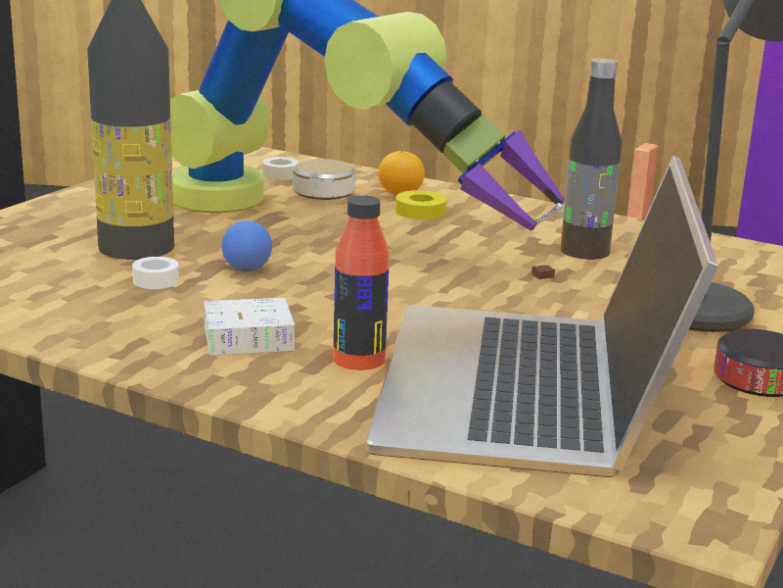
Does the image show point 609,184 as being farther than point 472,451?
Yes

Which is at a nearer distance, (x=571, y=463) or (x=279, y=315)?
(x=571, y=463)

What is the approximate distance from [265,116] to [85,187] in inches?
10.64

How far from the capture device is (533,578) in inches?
91.11

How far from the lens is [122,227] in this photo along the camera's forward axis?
138.0 centimetres

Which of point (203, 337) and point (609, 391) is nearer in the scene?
point (609, 391)

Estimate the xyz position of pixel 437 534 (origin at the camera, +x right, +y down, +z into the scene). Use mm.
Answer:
(91, 482, 2442)

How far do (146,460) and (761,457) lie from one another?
1.875m

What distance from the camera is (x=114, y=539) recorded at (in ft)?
7.820

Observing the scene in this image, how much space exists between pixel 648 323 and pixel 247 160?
91.5 centimetres

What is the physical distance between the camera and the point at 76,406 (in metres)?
2.897

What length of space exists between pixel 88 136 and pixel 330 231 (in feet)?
10.319

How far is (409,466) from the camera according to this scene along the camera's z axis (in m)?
0.979

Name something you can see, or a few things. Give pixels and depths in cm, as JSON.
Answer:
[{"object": "laptop", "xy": [550, 364], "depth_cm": 114.2}, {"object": "ball", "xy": [247, 245], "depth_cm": 133.9}]

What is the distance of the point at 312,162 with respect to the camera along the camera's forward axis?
65.89 inches

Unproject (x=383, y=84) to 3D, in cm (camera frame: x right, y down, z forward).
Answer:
(-0.9, -22.5, 131.2)

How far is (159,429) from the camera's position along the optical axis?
2.804m

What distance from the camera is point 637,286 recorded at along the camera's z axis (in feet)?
3.674
